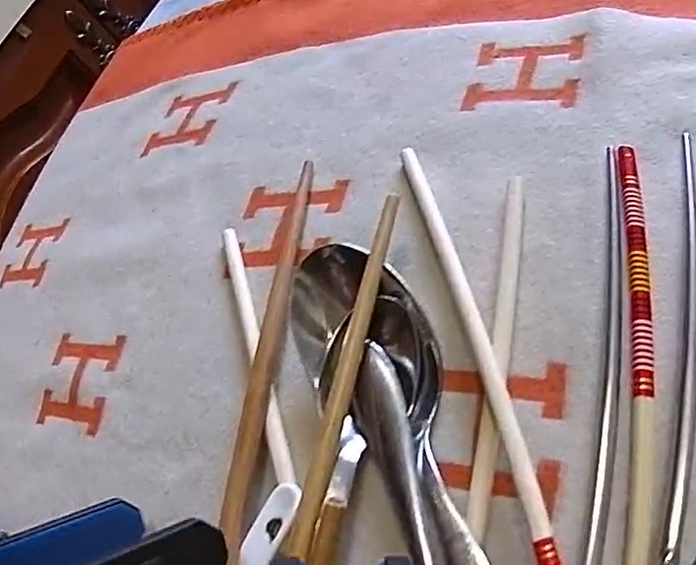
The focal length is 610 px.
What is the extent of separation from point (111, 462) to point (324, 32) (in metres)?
0.235

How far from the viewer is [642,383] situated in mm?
146

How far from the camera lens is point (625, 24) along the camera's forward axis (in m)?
0.225

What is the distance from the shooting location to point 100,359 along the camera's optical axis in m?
0.242

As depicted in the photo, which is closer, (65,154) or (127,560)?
(127,560)

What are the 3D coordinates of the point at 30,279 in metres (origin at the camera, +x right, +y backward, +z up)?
(-0.175, -0.303, 0.009)

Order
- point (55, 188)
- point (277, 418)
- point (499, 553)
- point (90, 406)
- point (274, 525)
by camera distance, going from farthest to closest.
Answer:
point (55, 188) → point (90, 406) → point (277, 418) → point (274, 525) → point (499, 553)

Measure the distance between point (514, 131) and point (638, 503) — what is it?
0.459 feet

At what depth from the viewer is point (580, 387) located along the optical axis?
0.157m

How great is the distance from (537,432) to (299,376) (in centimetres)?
7.9

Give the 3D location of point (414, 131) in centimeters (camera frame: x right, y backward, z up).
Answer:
(2.6, -23.5, 6.1)

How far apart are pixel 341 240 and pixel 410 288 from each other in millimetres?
37

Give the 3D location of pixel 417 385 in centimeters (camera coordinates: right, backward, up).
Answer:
(2.0, -17.0, -2.9)

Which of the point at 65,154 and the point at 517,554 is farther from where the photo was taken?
the point at 65,154

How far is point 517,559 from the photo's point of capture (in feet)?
0.458

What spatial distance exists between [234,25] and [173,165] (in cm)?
12.0

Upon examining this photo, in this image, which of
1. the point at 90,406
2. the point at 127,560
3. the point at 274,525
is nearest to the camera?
the point at 127,560

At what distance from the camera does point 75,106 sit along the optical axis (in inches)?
20.33

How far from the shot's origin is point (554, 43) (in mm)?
234

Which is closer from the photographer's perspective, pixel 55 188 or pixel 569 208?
pixel 569 208

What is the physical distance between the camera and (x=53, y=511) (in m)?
0.211

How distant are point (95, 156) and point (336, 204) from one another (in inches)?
7.36

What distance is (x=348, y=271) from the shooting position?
184mm
